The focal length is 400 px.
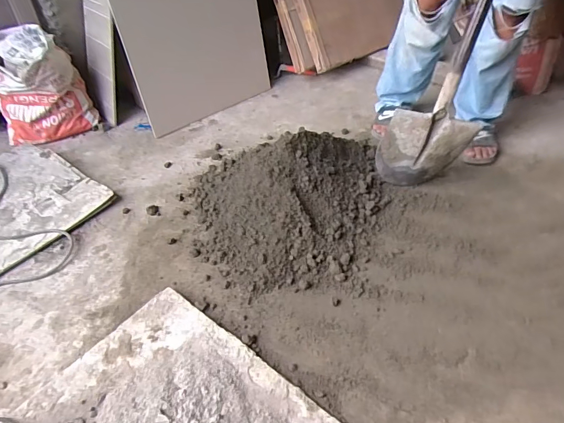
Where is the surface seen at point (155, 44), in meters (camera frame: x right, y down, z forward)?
(-0.448, -0.594, 1.390)

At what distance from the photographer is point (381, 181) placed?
1.211 m

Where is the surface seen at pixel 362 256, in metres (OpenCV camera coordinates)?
(0.203, 0.113, 1.017)

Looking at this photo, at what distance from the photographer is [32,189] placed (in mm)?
1221

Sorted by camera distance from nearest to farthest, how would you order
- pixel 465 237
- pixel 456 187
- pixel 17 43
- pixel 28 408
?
pixel 28 408, pixel 465 237, pixel 456 187, pixel 17 43

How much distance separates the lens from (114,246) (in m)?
1.070

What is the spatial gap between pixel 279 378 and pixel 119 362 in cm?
31.6

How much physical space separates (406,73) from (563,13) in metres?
0.715

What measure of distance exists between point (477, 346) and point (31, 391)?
2.858 feet

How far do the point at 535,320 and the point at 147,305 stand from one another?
32.88 inches

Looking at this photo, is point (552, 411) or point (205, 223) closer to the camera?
point (552, 411)

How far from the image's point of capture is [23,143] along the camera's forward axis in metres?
1.459

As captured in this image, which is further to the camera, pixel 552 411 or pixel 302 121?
pixel 302 121

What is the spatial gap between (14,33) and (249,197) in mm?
1122

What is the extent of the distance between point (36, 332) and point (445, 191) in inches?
43.79

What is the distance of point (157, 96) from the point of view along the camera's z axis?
4.769 feet

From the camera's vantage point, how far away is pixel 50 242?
40.80 inches

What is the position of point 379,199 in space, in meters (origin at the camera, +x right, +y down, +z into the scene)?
(0.278, -0.033, 1.153)

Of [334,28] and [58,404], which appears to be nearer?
[58,404]

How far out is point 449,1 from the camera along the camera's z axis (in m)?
1.103

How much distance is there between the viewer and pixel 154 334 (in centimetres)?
83.4

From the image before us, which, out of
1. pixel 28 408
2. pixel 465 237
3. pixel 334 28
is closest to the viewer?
pixel 28 408

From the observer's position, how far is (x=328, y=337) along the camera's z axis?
85.8 centimetres
